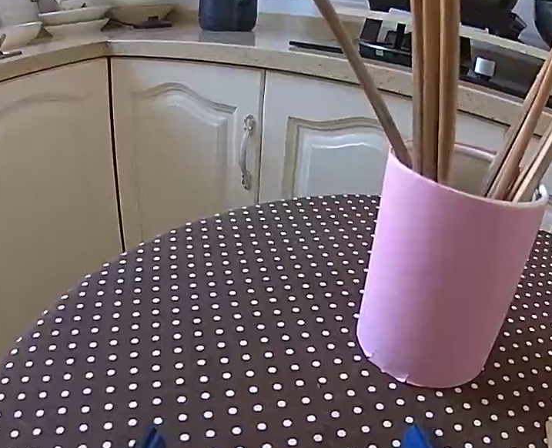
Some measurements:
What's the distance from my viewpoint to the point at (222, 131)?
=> 87.9 centimetres
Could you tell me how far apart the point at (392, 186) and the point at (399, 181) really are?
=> 0.7 centimetres
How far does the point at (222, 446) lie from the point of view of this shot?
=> 19.2 centimetres
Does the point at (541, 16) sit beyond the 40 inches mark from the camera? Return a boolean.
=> False
